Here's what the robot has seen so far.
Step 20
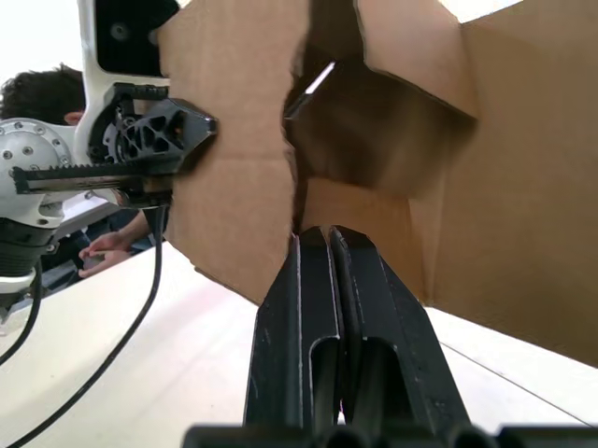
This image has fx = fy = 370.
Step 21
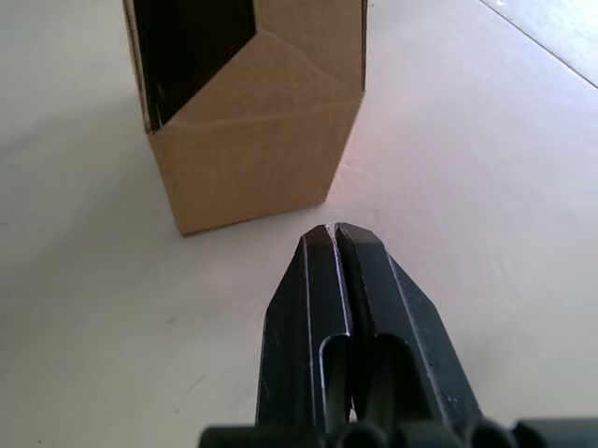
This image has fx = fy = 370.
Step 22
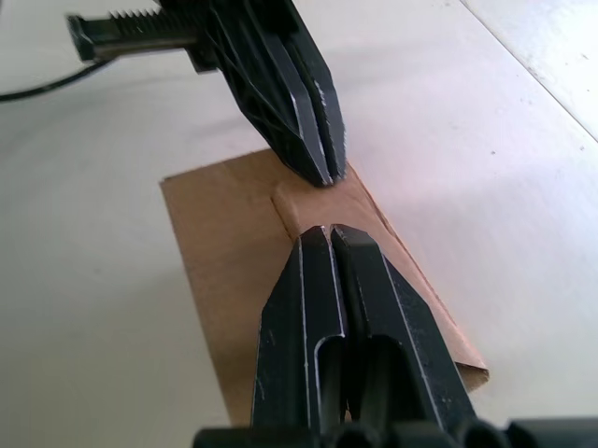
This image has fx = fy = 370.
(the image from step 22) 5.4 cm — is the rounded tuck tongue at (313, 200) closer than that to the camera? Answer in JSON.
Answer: {"result": false}
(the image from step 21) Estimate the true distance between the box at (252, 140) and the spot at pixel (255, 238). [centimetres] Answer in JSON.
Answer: {"result_cm": 4.8}
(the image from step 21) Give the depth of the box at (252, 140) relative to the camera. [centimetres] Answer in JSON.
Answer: {"result_cm": 11.3}
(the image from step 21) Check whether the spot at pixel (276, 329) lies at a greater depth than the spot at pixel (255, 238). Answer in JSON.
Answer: {"result": false}
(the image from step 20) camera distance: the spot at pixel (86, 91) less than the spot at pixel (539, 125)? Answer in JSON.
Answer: {"result": false}
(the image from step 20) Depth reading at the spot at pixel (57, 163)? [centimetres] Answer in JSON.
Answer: {"result_cm": 22.7}
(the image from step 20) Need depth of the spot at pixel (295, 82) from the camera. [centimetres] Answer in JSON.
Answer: {"result_cm": 8.7}
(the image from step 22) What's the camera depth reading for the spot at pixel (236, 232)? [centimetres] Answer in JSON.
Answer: {"result_cm": 11.7}
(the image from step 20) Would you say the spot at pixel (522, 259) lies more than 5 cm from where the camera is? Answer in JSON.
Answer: {"result": true}
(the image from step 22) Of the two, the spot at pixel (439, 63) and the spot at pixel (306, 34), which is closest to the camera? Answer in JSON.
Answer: {"result": "spot at pixel (306, 34)"}
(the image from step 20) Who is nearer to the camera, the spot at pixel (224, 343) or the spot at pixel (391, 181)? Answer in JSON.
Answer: {"result": "spot at pixel (391, 181)"}
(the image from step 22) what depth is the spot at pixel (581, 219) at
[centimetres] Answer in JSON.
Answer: {"result_cm": 18.5}
